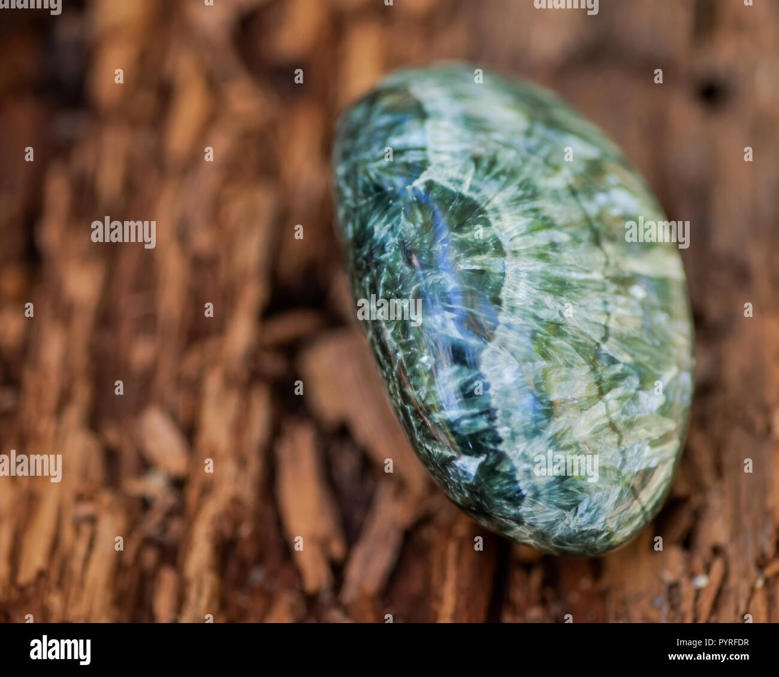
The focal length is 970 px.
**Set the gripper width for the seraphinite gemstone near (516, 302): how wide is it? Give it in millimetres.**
18

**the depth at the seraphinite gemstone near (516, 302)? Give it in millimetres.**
54

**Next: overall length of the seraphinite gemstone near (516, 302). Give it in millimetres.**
29

